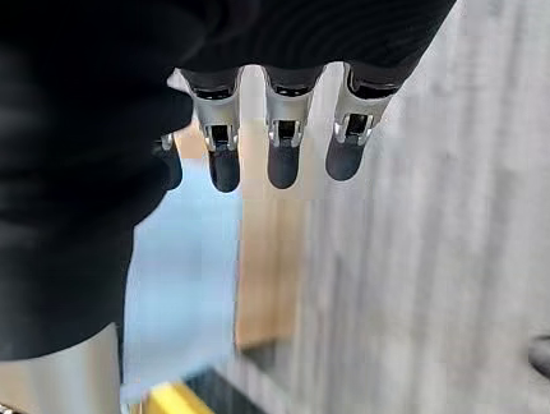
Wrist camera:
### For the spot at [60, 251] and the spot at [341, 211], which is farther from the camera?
The spot at [341, 211].

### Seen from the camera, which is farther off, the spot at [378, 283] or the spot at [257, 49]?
The spot at [378, 283].

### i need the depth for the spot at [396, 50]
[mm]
92 mm.

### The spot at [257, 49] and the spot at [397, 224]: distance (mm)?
643 mm.

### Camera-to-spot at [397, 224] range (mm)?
689 mm.

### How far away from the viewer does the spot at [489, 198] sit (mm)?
568 mm.

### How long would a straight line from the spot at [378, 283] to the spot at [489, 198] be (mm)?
241 mm.

